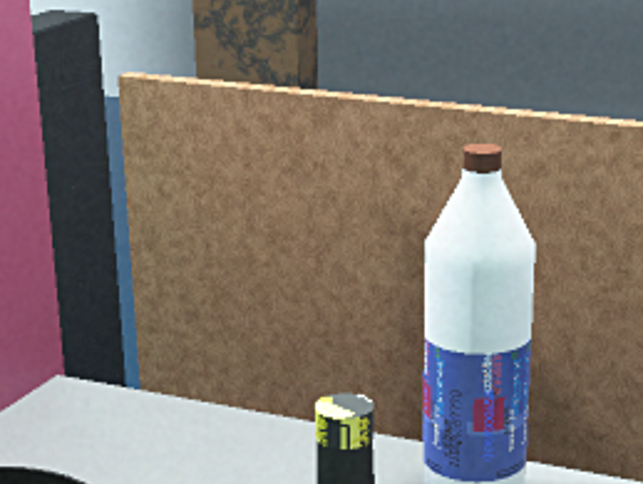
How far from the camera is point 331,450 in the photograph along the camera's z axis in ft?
2.464

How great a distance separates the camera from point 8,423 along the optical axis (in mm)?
1443

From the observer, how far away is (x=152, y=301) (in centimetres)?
170.1

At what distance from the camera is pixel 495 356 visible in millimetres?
1191
